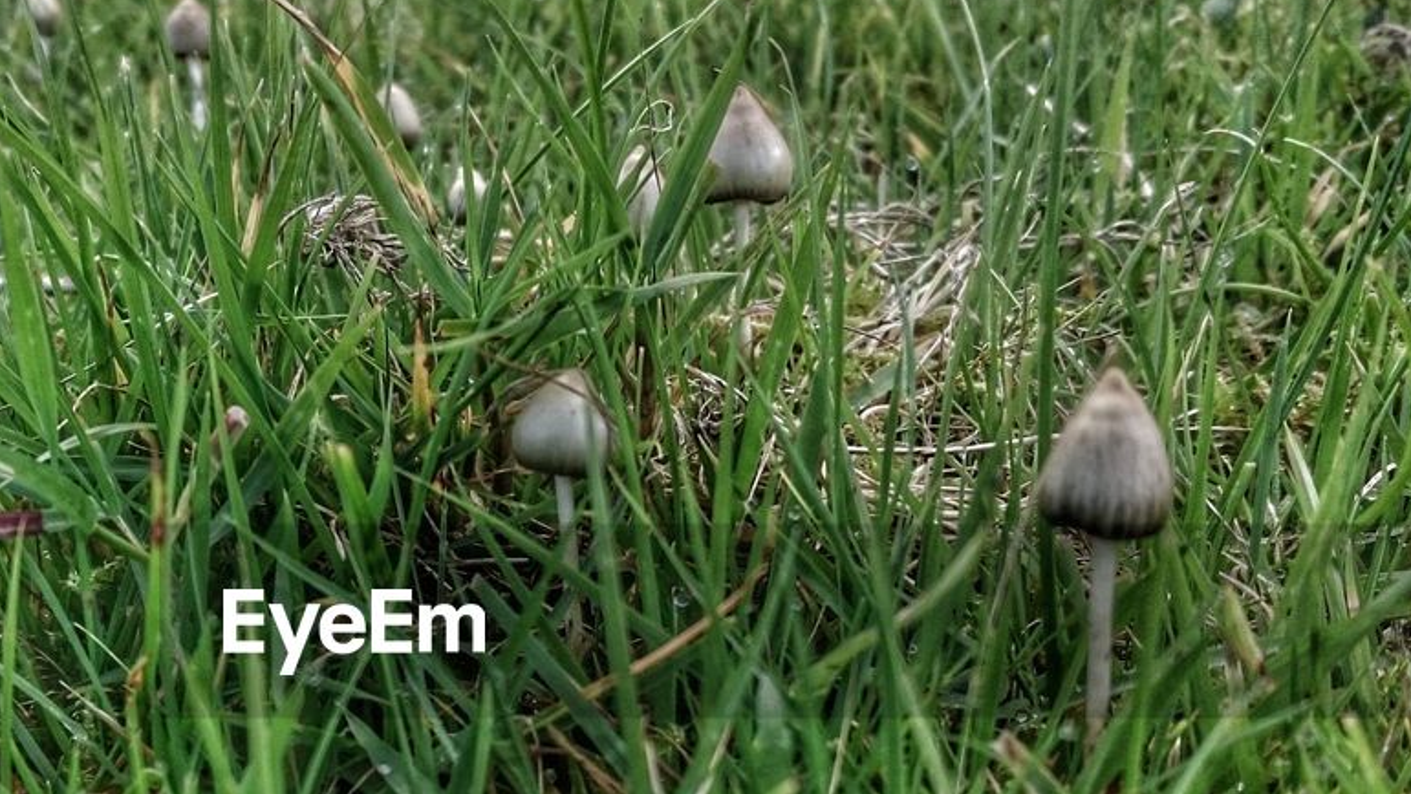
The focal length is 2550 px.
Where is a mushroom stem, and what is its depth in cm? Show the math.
Pixel: (1098, 633)
Endpoints: (1093, 747), (1102, 536)
Size in pixels = √((1102 − 1093)² + (747 − 536)²) = 211 px
Actual size ≈ 1.7 cm
Distance from the camera = focal length × actual size / size in pixels = 2550 × 1.7 / 211 = 20.5 cm
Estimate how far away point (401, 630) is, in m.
0.23
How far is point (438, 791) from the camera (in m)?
0.22
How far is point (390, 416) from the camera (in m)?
0.23
